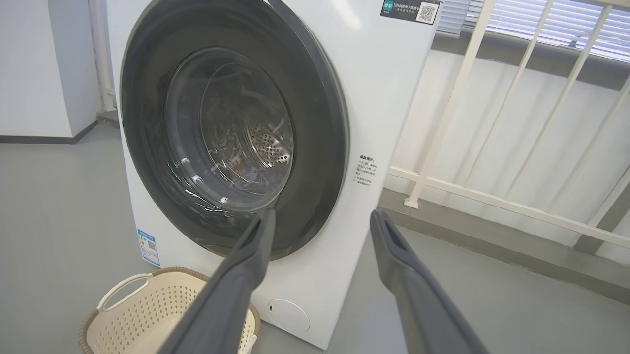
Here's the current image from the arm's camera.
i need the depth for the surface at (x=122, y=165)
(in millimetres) Its depth is about 1112 mm.
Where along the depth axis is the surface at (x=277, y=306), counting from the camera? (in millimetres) Somewhere near 532 mm.
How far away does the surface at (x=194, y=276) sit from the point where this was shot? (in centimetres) I'd say 53.4 cm.
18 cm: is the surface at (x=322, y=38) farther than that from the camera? yes
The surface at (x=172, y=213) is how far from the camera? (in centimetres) It's about 50.4 cm away.
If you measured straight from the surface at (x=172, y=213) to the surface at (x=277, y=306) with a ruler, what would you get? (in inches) That's roughly 12.0 in.
